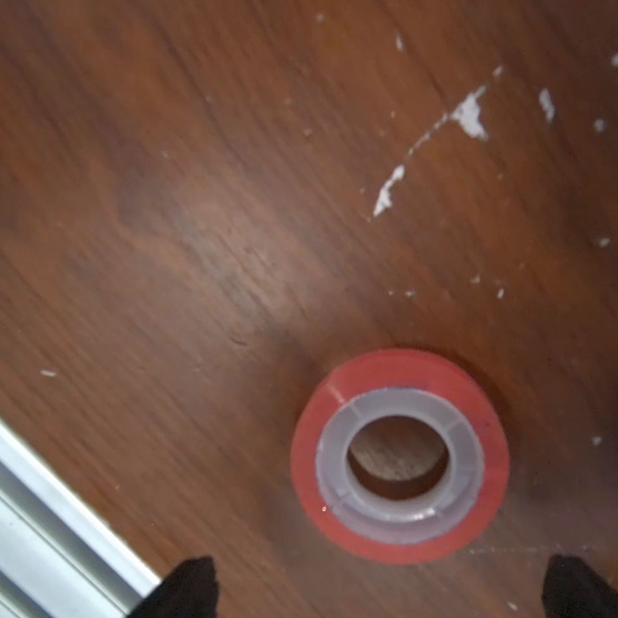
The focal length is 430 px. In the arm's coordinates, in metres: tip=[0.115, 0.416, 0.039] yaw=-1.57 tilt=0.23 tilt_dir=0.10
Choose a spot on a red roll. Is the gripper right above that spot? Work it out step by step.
Red roll: pixel (401, 453)
Where the gripper would land: (363, 539)
Gap right in the picture ~ 0.009 m
Gap up in the picture ~ 0.020 m
Picture right, in the arm's axes = (cos(yaw), sin(yaw)) = (cos(-1.57), sin(-1.57)) = (0.001, -1.000)
Picture up, in the arm's axes = (-sin(yaw), cos(yaw)) = (1.000, 0.001)
Move = gap right * picture right + gap up * picture up = 0.009 * (0.001, -1.000) + 0.020 * (1.000, 0.001) = (0.020, -0.009) m
Target = tip + move = (0.115, 0.416) + (0.020, -0.009) = (0.135, 0.407) m
Distance to move = sqrt(0.020**2 + (-0.009)**2) = 0.022 m
Lined up (within 0.02 m)? 0.022 >= 0.02, so no
